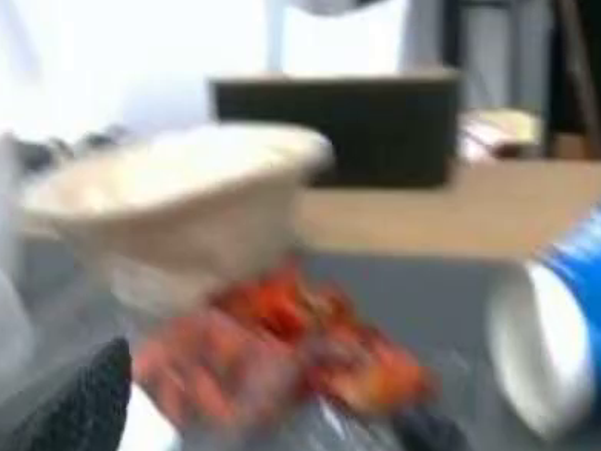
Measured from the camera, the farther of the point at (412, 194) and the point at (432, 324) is the point at (412, 194).
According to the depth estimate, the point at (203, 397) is 34.1 cm from the camera.
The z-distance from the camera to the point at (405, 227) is 60.2 cm.
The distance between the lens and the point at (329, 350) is 37.2 cm.
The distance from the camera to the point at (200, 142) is 58.2 cm.
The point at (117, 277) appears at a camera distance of 45.9 cm.
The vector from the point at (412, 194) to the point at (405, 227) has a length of 7.8 cm.
